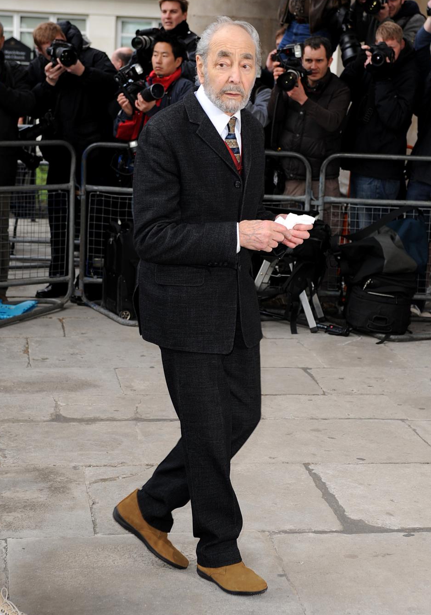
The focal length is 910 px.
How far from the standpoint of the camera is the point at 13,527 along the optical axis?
11.9 ft

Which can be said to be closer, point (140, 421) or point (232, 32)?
point (232, 32)

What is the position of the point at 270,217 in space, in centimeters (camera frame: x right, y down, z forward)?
(20, -33, 336)

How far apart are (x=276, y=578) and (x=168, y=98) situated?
479cm

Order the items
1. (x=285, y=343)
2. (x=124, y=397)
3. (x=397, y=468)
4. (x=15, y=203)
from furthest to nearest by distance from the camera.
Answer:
1. (x=15, y=203)
2. (x=285, y=343)
3. (x=124, y=397)
4. (x=397, y=468)

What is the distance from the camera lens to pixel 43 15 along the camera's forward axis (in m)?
27.3

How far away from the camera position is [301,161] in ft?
24.8

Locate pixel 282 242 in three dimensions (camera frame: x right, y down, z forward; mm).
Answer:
(227, -221, 3092)

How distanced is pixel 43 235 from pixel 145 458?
5480mm

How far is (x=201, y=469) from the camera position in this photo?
10.2 feet

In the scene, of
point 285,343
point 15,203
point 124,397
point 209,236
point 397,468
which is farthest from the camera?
point 15,203

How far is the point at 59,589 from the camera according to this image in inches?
124

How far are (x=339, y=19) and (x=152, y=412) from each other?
14.7ft

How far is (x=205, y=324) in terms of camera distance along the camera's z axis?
3037mm

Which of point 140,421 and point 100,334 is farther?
point 100,334

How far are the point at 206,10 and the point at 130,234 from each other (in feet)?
13.5

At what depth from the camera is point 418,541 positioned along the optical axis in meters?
3.63

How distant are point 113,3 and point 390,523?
2550 cm

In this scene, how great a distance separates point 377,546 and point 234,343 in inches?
42.1

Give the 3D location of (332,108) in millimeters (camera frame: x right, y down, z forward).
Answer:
(939, -1591, 7292)

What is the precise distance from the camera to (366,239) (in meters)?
6.97

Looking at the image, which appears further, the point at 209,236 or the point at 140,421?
the point at 140,421

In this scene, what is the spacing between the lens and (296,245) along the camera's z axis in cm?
301
